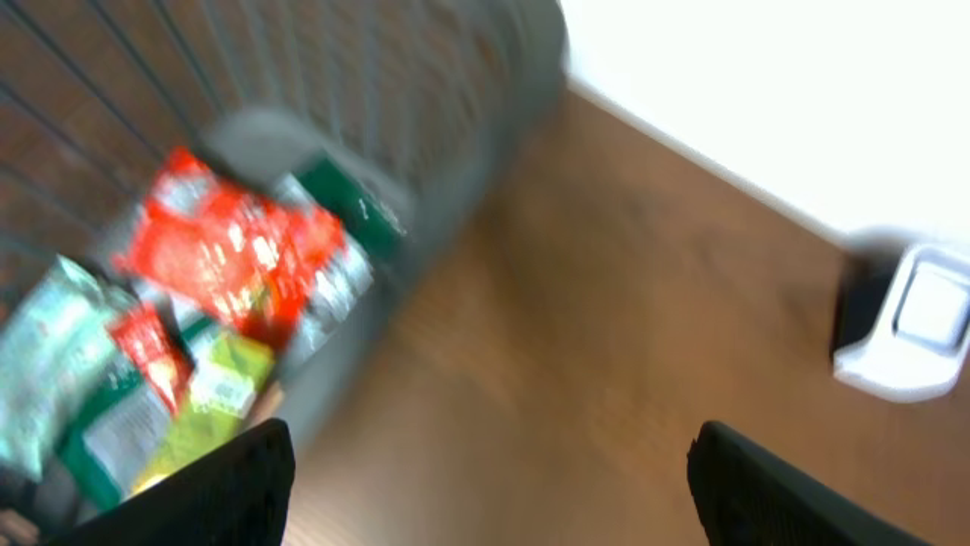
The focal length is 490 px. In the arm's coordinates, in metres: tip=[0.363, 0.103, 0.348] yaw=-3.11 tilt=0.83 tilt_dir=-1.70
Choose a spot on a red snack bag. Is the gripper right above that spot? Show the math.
Red snack bag: at (140, 335)
Going straight down, the gripper lands at: (412, 453)
Offset right in the image ≈ -0.209 m
Offset up in the image ≈ 0.079 m
Image right, in the arm's axes = (cos(yaw), sin(yaw)) = (cos(-3.11), sin(-3.11)) = (-1.000, -0.032)
Image up, in the arm's axes = (-sin(yaw), cos(yaw)) = (0.032, -1.000)
Move = offset right * image right + offset up * image up = -0.209 * (-1.000, -0.032) + 0.079 * (0.032, -1.000) = (0.212, -0.072) m
Goal = tip + move = (0.363, 0.103) + (0.212, -0.072) = (0.575, 0.031) m
Distance to move = sqrt(0.212^2 + (-0.072)^2) = 0.224 m
Lined up (within 0.02 m)? 0.224 >= 0.02, so no
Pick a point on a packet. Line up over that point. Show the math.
Packet: at (58, 351)
Going straight down, the gripper lands at: (412, 453)
Offset right in the image ≈ -0.260 m
Offset up in the image ≈ 0.065 m
Image right, in the arm's axes = (cos(yaw), sin(yaw)) = (cos(-3.11), sin(-3.11)) = (-1.000, -0.032)
Image up, in the arm's axes = (-sin(yaw), cos(yaw)) = (0.032, -1.000)
Move = offset right * image right + offset up * image up = -0.260 * (-1.000, -0.032) + 0.065 * (0.032, -1.000) = (0.262, -0.057) m
Goal = tip + move = (0.363, 0.103) + (0.262, -0.057) = (0.625, 0.046) m
Distance to move = sqrt(0.262^2 + (-0.057)^2) = 0.268 m
Lined up to begin with (within 0.02 m)? 0.268 >= 0.02, so no
